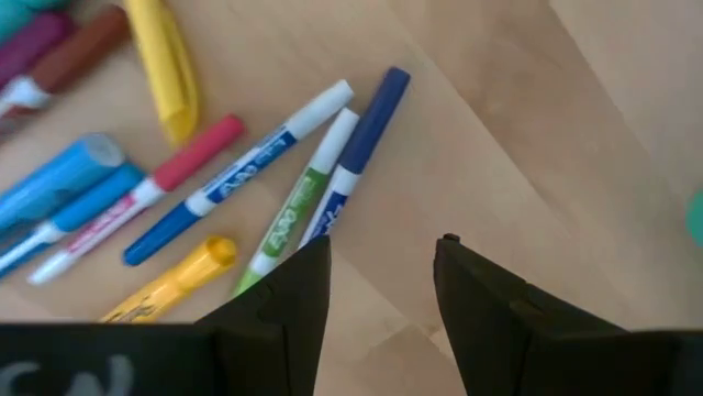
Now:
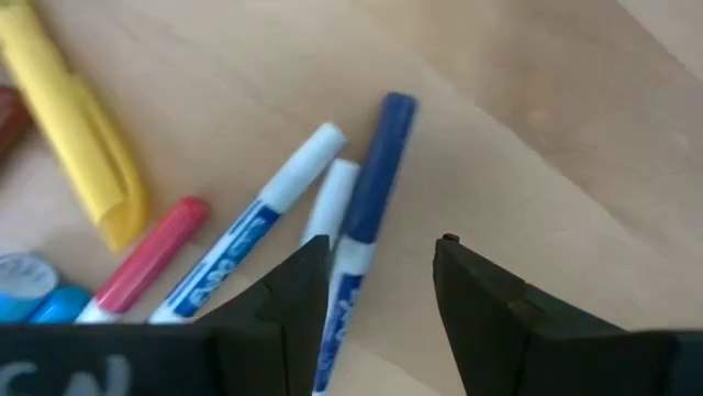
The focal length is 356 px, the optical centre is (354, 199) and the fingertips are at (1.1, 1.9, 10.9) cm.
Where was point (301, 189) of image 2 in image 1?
[315, 125]
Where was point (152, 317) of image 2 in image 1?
[189, 198]
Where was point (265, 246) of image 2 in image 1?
[281, 162]
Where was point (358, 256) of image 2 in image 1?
[347, 182]
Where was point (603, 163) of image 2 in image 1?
[534, 148]
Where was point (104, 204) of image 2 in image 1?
[172, 108]
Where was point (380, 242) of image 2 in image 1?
[365, 174]
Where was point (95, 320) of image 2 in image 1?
[147, 193]
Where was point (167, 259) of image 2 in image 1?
[208, 157]
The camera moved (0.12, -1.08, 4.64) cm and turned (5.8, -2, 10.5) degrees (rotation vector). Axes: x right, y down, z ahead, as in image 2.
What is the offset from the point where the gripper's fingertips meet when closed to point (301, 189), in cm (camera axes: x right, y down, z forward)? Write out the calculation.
Match in image 1: (315, 125)
Lens distortion: small
Without the rotation = (315, 125) rotated by (-5.8, 2, -10.5) degrees = (319, 169)
Parallax in y = 169 - 189 = -20 px
Pixels from centre = 169 - 199 = -30 px
Depth = (focal length * move down - pixels from centre * move ahead) / parallax = (356 * (-1.08) - (-30) * 4.64) / (-20) = (-384.48 - (-139.2)) / (-20) = -245.28 / (-20) = 12.3 cm
Right of the camera = (x - centre x) * depth / focal length = (301 - 354) * 12.3 / 356 = -1.8 cm
Down from the camera = (y - centre y) * depth / focal length = (189 - 199) * 12.3 / 356 = -0.3 cm
From the fingertips = (right, down, depth) - fingertips = (-1.8, -0.3, 12.3) - (1.1, 1.9, 10.9) = (-2.9, -2.2, 1.4) cm
Would the fingertips close on that exact spot? no
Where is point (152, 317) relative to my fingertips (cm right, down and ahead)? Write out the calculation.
Match in image 1: (189, 198)
Lens distortion: small
Without the rotation = (189, 198) rotated by (-5.8, 2, -10.5) degrees = (208, 263)
Parallax in x = 208 - 152 = 56 px
Pixels from centre = 208 - 354 = -146 px
Depth = (focal length * move right - pixels from centre * move ahead) / parallax = (356 * 0.12 - (-146) * 4.64) / 56 = (42.72 - (-677.44)) / 56 = 720.16 / 56 = 12.9 cm
Right of the camera = (x - centre x) * depth / focal length = (152 - 354) * 12.9 / 356 = -7.3 cm
Down from the camera = (y - centre y) * depth / focal length = (317 - 199) * 12.9 / 356 = 4.3 cm
From the fingertips = (right, down, depth) - fingertips = (-7.3, 4.3, 12.9) - (1.1, 1.9, 10.9) = (-8.4, 2.4, 2.0) cm
Would the fingertips close on that exact spot? no
